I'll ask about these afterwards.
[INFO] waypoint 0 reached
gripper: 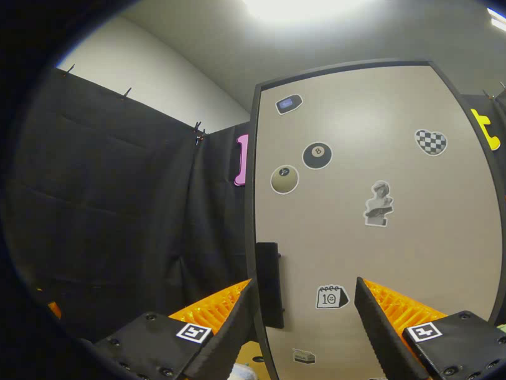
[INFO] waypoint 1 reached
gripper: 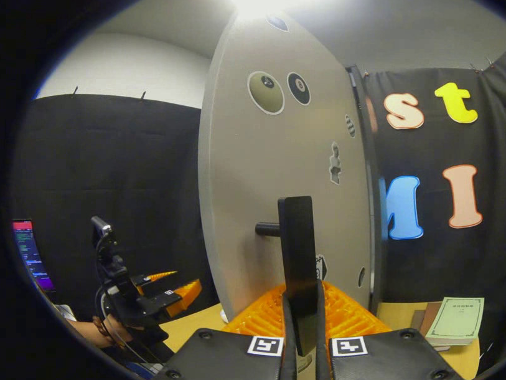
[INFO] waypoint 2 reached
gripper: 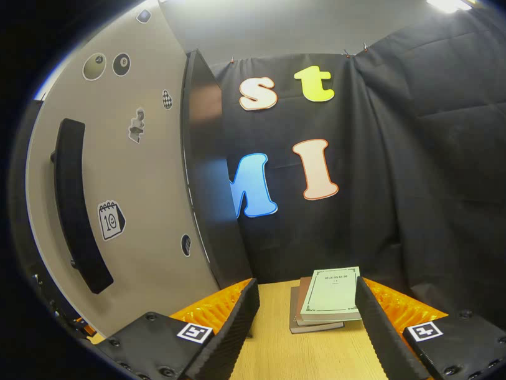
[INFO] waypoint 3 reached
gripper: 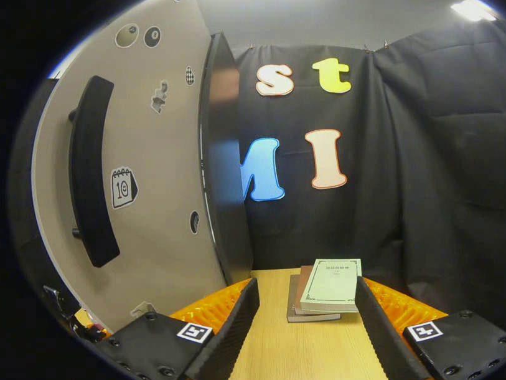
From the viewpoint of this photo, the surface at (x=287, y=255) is 86 cm away.
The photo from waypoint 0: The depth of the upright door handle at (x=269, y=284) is 23 cm.
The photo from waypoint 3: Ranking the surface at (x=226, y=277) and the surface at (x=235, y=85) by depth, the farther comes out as the surface at (x=235, y=85).
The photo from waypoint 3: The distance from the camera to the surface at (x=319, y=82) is 81 cm.
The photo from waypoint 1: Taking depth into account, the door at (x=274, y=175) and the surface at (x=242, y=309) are 12 cm apart.
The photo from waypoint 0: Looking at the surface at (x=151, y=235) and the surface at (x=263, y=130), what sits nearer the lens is the surface at (x=263, y=130).
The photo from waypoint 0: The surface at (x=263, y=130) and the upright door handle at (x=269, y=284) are 27 cm apart.
